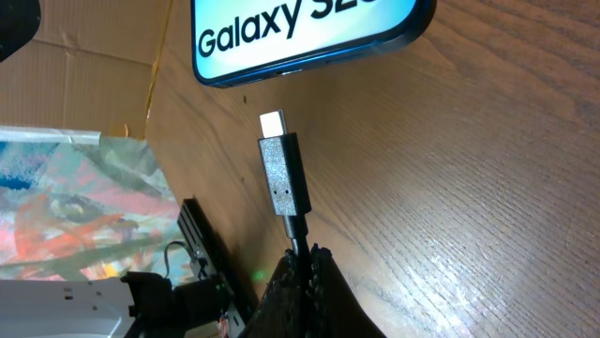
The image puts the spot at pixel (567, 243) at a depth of 19cm.
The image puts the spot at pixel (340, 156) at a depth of 32cm.
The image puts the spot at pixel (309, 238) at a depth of 35cm.
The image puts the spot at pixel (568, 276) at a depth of 19cm.
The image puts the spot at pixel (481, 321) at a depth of 22cm.
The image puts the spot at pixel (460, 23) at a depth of 23cm.
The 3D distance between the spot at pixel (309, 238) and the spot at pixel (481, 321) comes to 18cm.
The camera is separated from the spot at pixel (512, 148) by 21cm.
